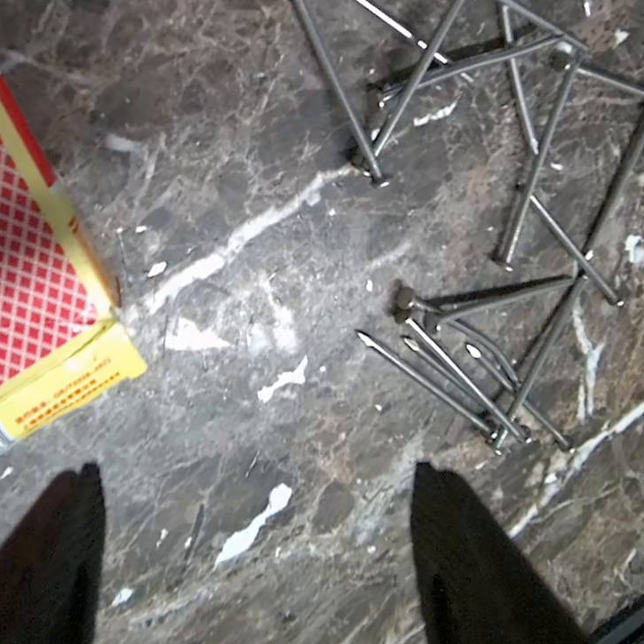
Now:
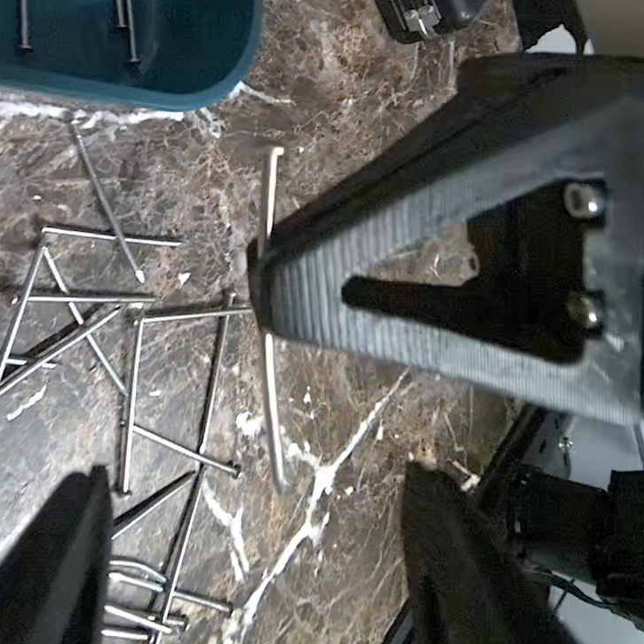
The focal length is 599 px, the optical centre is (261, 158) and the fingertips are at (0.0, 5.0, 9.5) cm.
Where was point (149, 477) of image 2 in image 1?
[526, 261]
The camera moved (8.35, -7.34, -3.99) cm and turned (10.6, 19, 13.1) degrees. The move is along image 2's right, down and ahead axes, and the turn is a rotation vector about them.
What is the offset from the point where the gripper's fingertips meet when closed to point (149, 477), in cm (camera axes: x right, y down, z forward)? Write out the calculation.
Same point in image 1: (526, 261)
Lens distortion: small
Corrected for the turn = (526, 261) rotated by (-10.6, -19, -13.1) degrees = (346, 326)
Shift in x = 346 - 149 = 197 px
Pixels from centre = 346 - 261 = 85 px
Depth = (focal length * move right - pixels from centre * move ahead) / shift = (599 * 8.35 - 85 * (-3.99)) / 197 = (5001.65 - (-339.15)) / 197 = 5340.8 / 197 = 27.1 cm
Right of the camera ≈ -5.0 cm
Down from the camera ≈ 13.5 cm
Offset = (right, down, depth) - fingertips = (-5.0, 13.5, 27.1) - (0.0, 5.0, 9.5) = (-5.0, 8.5, 17.6) cm
Between the fingers? no
